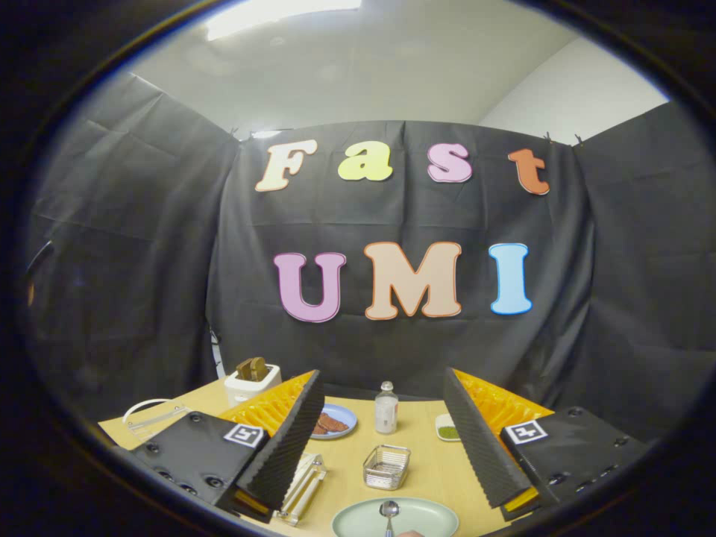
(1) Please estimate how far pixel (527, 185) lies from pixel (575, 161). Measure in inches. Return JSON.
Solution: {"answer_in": 17.4}
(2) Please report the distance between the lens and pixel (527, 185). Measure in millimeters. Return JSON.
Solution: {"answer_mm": 852}
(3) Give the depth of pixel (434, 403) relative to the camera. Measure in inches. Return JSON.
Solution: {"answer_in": 26.7}
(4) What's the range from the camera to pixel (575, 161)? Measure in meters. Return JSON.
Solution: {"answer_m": 0.771}
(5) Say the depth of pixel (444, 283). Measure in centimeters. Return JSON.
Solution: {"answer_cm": 85.6}
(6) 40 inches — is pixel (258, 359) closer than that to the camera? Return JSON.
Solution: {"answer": true}
